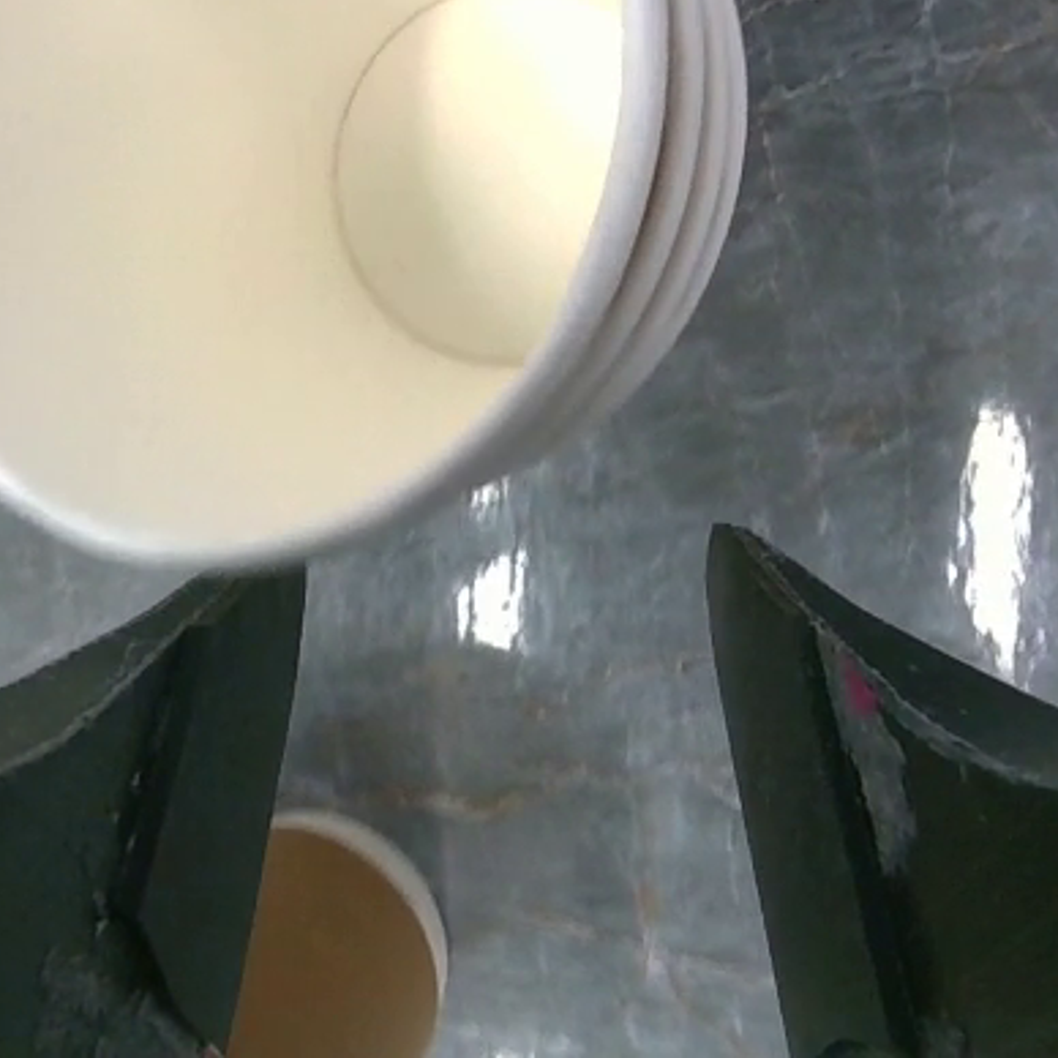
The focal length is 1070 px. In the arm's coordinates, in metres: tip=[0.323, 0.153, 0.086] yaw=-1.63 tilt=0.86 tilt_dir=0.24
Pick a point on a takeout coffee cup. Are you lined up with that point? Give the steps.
Takeout coffee cup: at (279, 96)
Going straight down, the gripper lands at: (622, 488)
Gap right in the picture ≈ -0.033 m
Gap up in the picture ≈ 0.065 m
Picture right, in the arm's axes = (cos(yaw), sin(yaw)) = (cos(-1.63), sin(-1.63)) = (-0.059, -0.998)
Picture up, in the arm's axes = (-sin(yaw), cos(yaw)) = (0.998, -0.059)
Move = gap right × picture right + gap up × picture up = -0.033 × (-0.059, -0.998) + 0.065 × (0.998, -0.059) = (0.067, 0.029) m
Target = tip + move = (0.323, 0.153) + (0.067, 0.029) = (0.390, 0.182) m
Distance to move = √(0.067² + 0.029²) = 0.073 m
Lined up (within 0.02 m)? 0.073 ≥ 0.02, so no
